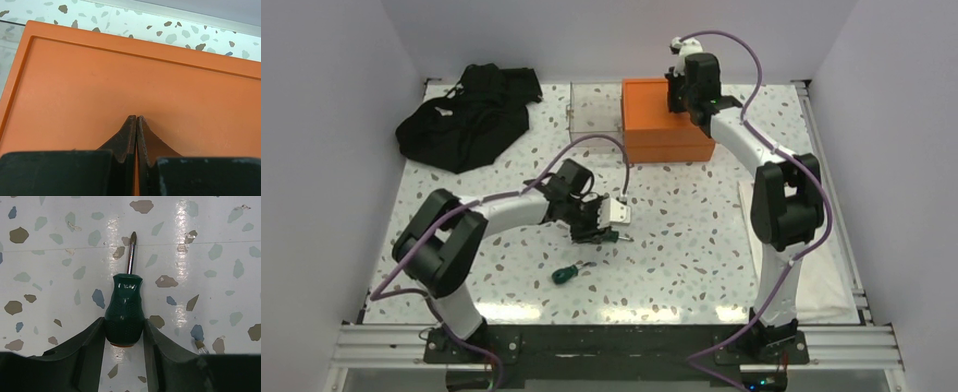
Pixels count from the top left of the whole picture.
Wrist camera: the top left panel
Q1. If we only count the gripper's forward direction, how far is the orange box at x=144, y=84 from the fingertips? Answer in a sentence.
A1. For the fingertips to be even with the orange box at x=144, y=84, the arm must advance 26mm.

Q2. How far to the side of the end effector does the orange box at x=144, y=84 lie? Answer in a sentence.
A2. To line the gripper up with the orange box at x=144, y=84, it needs to move 6mm to the right.

